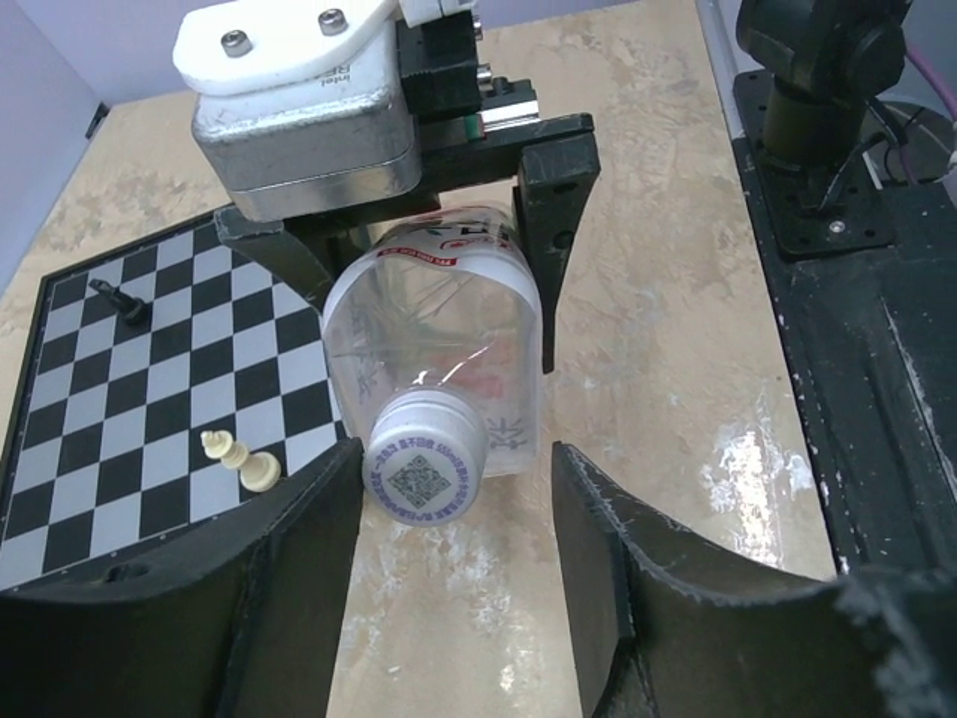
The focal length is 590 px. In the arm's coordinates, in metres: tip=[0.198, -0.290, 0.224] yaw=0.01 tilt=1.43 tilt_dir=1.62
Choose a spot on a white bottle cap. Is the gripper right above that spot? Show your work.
White bottle cap: at (426, 462)
Where the gripper would land: (455, 459)
Gap right in the picture ≈ -0.004 m
Gap up in the picture ≈ -0.004 m
Picture right, in the arm's axes = (cos(yaw), sin(yaw)) = (cos(0.01), sin(0.01)) = (1.000, 0.010)
Picture up, in the arm's axes = (-sin(yaw), cos(yaw)) = (-0.010, 1.000)
Move = gap right × picture right + gap up × picture up = -0.004 × (1.000, 0.010) + (-0.004) × (-0.010, 1.000) = (-0.004, -0.004) m
New position = tip + move = (0.198, -0.290) + (-0.004, -0.004) = (0.194, -0.294) m
Length of the move = √((-0.004)² + (-0.004)²) = 0.006 m
Lined up (within 0.02 m)? 0.006 < 0.02, so yes
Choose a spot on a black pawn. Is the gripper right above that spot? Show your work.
Black pawn: at (121, 299)
Where the gripper would land: (455, 459)
Gap right in the picture ≈ -0.337 m
Gap up in the picture ≈ 0.243 m
Picture right, in the arm's axes = (cos(yaw), sin(yaw)) = (cos(0.01), sin(0.01)) = (1.000, 0.010)
Picture up, in the arm's axes = (-sin(yaw), cos(yaw)) = (-0.010, 1.000)
Move = gap right × picture right + gap up × picture up = -0.337 × (1.000, 0.010) + 0.243 × (-0.010, 1.000) = (-0.339, 0.240) m
New position = tip + move = (0.198, -0.290) + (-0.339, 0.240) = (-0.141, -0.050) m
Length of the move = √((-0.339)² + 0.240²) = 0.415 m
Lined up (within 0.02 m)? 0.415 ≥ 0.02, so no
